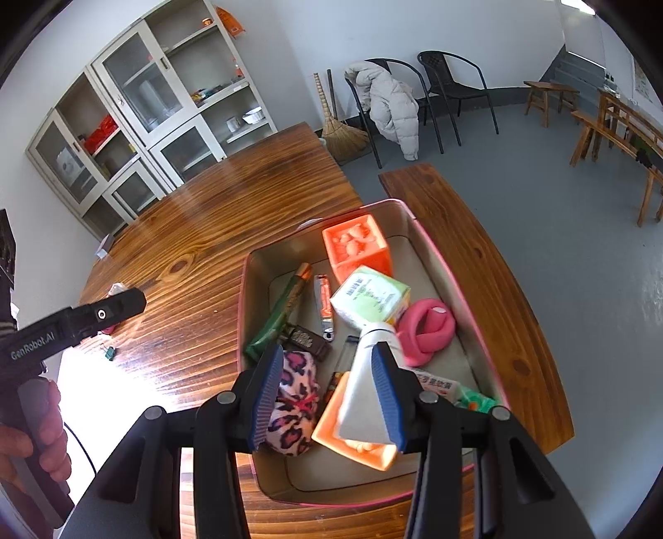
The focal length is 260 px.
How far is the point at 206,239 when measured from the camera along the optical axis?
0.43 meters

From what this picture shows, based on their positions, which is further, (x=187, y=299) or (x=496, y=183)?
(x=496, y=183)

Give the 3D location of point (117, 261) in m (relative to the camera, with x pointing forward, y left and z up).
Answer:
(0.595, 0.644, 0.069)

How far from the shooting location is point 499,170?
51.70 inches

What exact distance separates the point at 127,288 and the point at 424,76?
8.019ft

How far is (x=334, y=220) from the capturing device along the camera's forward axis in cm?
26.1

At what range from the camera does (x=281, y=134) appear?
25.23 inches

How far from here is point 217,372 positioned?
0.26 metres

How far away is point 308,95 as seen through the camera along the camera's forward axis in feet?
5.16

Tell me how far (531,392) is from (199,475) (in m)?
0.57

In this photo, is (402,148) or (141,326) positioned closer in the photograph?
(141,326)

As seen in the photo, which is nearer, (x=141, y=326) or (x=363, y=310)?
(x=363, y=310)

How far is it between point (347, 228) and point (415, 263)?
0.08 meters

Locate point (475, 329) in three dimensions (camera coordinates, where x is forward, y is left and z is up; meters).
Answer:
(0.152, -0.102, -0.032)

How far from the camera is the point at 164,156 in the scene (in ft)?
4.23

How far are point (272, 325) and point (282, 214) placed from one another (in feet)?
0.74

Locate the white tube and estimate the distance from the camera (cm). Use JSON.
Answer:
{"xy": [366, 386], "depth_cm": 12.8}

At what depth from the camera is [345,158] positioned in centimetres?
181.5
